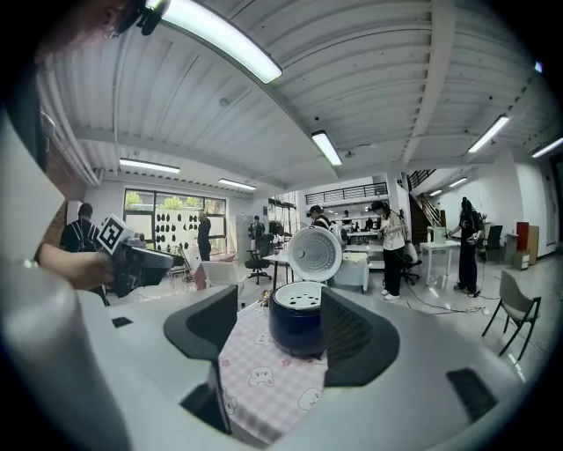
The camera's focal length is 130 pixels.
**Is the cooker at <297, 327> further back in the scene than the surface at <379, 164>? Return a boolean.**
false

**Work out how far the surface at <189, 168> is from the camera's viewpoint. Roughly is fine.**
The surface at <189, 168> sits about 291 cm away.

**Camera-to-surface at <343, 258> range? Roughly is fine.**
218 cm.

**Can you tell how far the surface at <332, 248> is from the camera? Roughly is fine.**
Around 58 cm.

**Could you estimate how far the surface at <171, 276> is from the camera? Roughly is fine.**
I'd estimate 298 cm.

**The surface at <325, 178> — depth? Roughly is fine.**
About 390 cm from the camera.

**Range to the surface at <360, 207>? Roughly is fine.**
Around 338 cm.

